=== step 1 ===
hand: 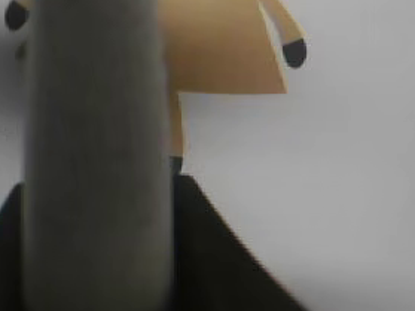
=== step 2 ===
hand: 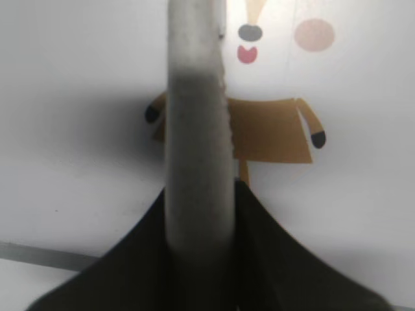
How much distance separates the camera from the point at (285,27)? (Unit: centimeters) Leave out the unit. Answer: 11.0
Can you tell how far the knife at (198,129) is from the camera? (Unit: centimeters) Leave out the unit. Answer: 8.3
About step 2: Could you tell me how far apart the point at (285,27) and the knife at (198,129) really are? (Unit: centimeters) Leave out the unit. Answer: 5.3
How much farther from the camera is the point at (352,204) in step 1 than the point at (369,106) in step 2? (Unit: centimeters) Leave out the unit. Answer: 6.5
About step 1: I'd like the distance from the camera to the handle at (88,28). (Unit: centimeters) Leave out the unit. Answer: 8.2
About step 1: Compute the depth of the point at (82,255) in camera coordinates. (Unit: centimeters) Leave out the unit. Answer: 8.4
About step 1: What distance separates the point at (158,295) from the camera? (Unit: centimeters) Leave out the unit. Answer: 8.8
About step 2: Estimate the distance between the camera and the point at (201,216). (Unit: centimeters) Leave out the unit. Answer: 8.2
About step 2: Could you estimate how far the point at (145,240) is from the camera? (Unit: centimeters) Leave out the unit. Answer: 8.1
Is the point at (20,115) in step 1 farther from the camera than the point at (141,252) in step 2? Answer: yes
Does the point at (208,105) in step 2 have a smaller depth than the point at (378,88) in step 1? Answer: yes
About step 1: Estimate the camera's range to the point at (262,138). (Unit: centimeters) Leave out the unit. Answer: 17.2
